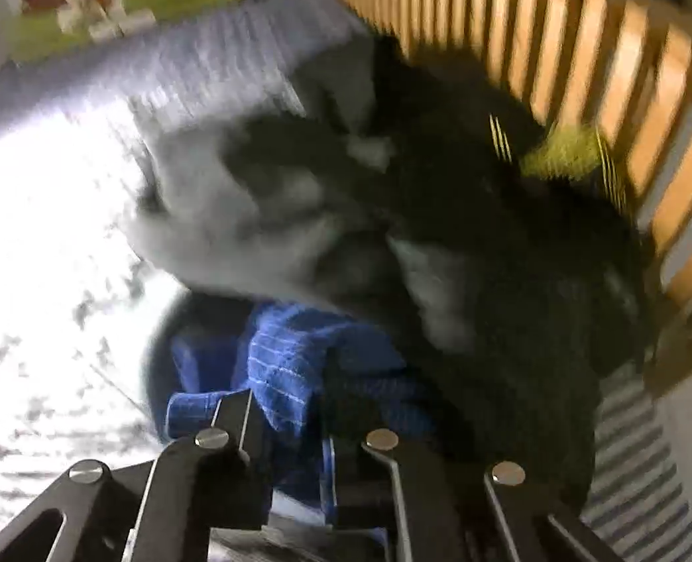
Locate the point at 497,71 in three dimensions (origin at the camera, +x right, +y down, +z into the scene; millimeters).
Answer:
(221, -285, 491)

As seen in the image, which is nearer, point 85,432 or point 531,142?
point 85,432

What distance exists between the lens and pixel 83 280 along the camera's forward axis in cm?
42.1

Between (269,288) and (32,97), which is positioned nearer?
(269,288)

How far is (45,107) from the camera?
0.767 meters

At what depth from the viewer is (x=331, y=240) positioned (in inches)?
10.24

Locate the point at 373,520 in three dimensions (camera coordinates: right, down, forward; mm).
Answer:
(7, 48, 72)

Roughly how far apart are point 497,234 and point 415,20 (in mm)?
614

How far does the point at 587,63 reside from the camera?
32.3 cm

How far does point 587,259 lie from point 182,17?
1.376 meters

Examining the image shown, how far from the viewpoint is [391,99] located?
1.555 feet

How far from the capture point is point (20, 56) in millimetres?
968

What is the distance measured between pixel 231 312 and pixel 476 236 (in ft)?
0.577

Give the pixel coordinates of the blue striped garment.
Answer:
(295, 358)

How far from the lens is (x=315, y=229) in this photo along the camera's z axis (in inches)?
10.58

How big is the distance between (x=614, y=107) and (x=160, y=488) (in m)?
0.441

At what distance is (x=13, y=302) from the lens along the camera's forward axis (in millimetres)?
400
